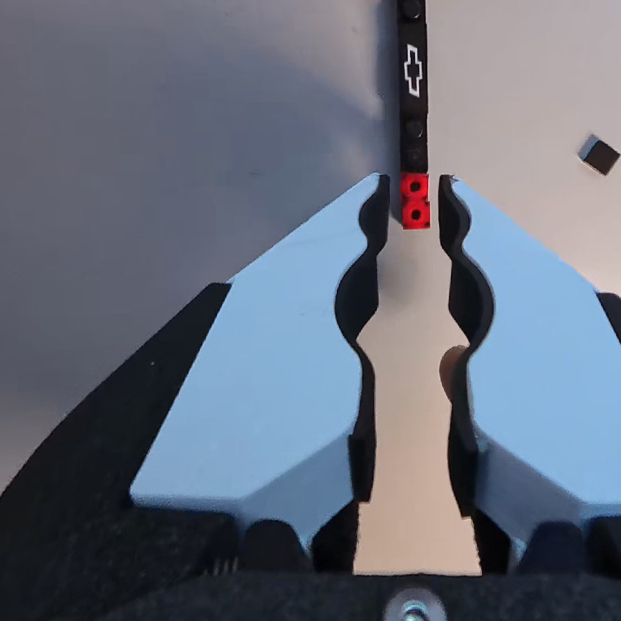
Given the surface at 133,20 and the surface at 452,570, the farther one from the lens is the surface at 452,570.
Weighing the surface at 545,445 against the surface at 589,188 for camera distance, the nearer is the surface at 545,445.
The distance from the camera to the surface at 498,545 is 18.9 cm.
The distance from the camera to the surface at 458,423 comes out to 7.5 cm.
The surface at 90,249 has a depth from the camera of 17.8 cm.
